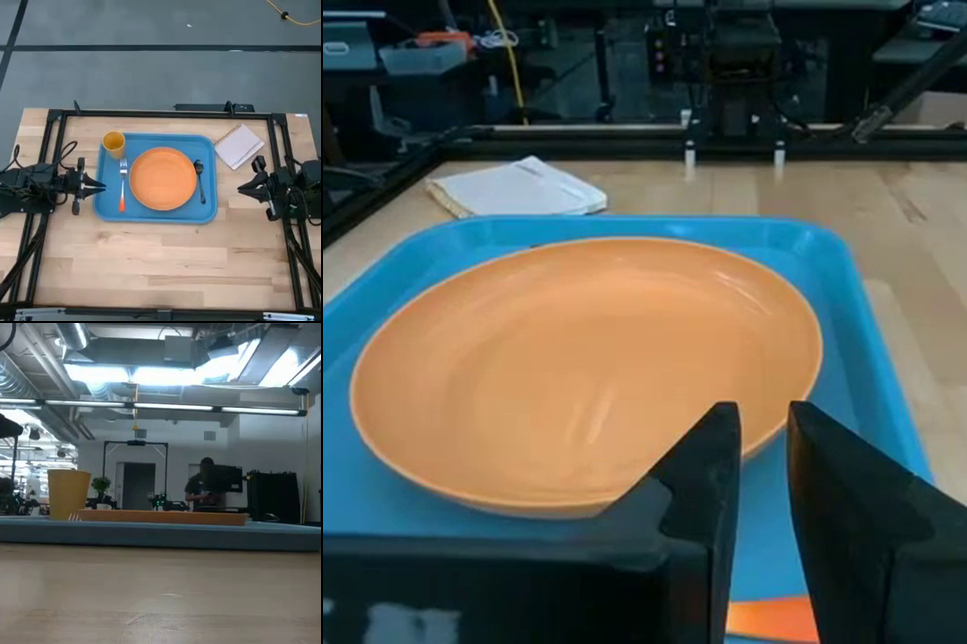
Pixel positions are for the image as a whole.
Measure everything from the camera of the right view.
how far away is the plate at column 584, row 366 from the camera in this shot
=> Approximately 36.3 centimetres.
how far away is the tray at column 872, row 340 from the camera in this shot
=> Approximately 32.5 centimetres.
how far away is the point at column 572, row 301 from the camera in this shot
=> Approximately 41.6 centimetres.
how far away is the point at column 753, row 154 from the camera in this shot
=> Approximately 71.0 centimetres.
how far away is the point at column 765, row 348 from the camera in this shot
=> Approximately 35.0 centimetres.
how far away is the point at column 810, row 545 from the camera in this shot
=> Approximately 8.4 centimetres.
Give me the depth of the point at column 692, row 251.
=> Approximately 41.1 centimetres.
